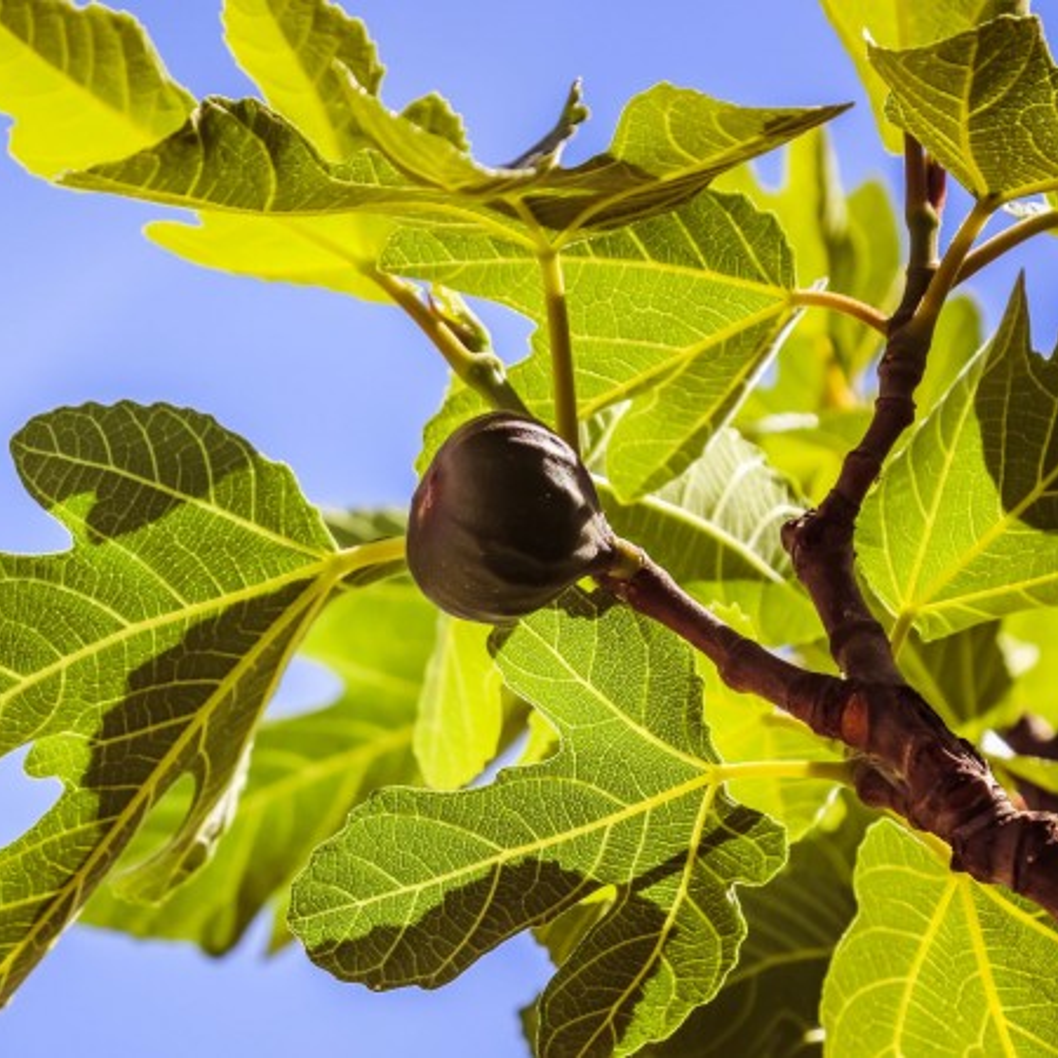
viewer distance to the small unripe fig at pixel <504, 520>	52cm
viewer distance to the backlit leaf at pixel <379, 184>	53cm
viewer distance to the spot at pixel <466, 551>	52cm
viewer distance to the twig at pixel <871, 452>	55cm
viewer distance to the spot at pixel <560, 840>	55cm
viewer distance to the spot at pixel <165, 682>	59cm
